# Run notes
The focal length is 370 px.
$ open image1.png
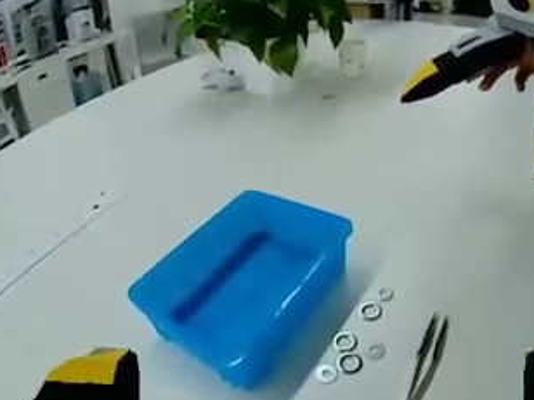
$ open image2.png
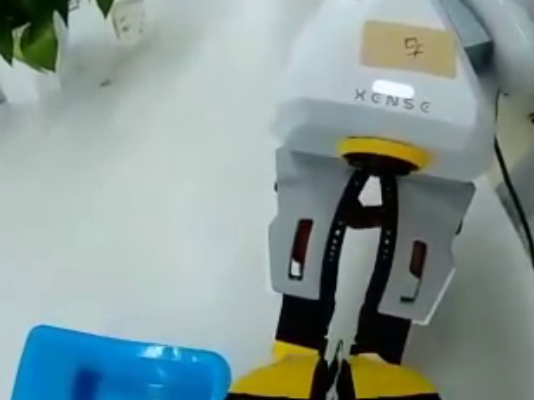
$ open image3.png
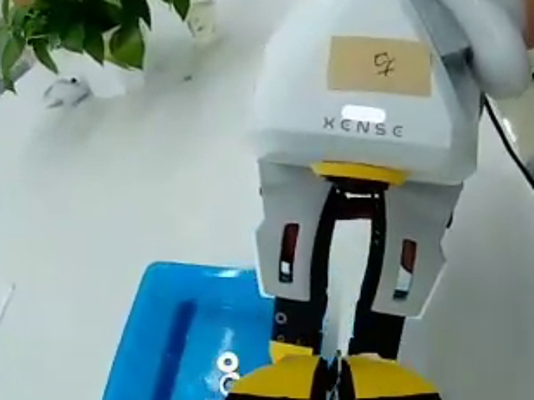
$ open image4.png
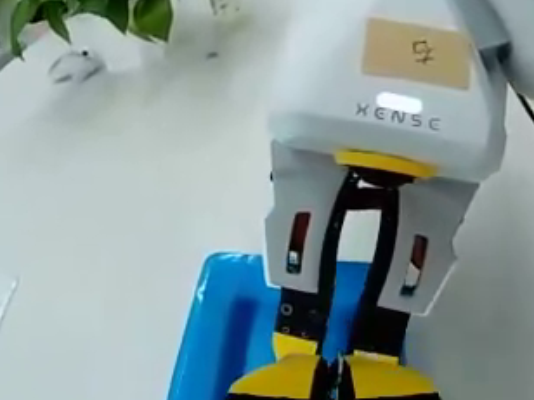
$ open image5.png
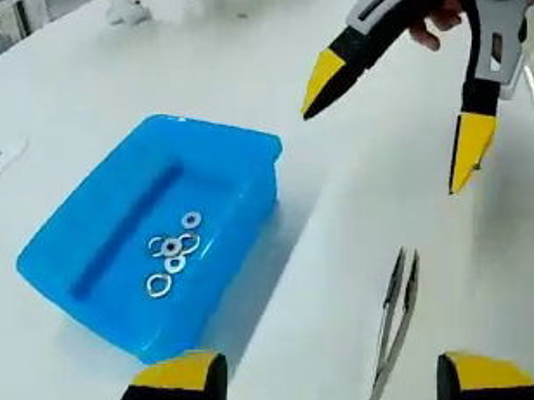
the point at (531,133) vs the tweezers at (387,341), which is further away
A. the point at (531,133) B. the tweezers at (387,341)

A. the point at (531,133)

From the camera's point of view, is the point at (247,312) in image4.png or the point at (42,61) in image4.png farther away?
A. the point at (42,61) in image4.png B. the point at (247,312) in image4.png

A. the point at (42,61) in image4.png

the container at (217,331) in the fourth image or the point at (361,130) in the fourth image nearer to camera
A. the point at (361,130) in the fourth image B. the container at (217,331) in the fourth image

A. the point at (361,130) in the fourth image

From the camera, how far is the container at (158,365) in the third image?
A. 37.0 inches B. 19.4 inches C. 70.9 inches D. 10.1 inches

D. 10.1 inches

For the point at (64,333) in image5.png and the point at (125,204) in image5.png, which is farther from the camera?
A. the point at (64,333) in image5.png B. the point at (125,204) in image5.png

B. the point at (125,204) in image5.png

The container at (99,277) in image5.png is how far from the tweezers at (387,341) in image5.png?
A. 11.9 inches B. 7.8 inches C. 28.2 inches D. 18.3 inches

B. 7.8 inches

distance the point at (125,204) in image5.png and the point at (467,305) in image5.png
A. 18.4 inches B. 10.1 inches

B. 10.1 inches

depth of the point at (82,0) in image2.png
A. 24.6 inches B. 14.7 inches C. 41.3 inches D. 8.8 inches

C. 41.3 inches

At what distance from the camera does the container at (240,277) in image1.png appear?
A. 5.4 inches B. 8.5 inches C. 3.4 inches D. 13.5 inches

D. 13.5 inches

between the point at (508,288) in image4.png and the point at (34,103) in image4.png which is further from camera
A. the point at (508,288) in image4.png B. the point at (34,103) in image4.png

B. the point at (34,103) in image4.png

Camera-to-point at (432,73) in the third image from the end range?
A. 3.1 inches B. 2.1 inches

A. 3.1 inches

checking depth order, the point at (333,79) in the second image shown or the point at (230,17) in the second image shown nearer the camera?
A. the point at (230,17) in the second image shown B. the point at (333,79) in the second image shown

B. the point at (333,79) in the second image shown

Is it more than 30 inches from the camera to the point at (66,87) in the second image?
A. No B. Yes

A. No

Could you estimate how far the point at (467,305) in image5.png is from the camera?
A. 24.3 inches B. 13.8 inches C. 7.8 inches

C. 7.8 inches

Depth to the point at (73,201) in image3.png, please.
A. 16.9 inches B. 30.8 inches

A. 16.9 inches

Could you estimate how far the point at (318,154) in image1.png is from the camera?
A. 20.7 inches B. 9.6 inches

A. 20.7 inches

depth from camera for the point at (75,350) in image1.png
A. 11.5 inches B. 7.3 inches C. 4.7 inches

A. 11.5 inches

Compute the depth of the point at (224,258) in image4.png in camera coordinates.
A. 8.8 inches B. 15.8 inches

A. 8.8 inches

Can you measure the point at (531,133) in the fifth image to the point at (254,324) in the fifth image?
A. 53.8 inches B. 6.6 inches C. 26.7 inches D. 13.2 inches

D. 13.2 inches

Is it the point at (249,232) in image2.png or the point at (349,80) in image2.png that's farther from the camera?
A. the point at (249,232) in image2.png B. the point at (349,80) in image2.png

A. the point at (249,232) in image2.png

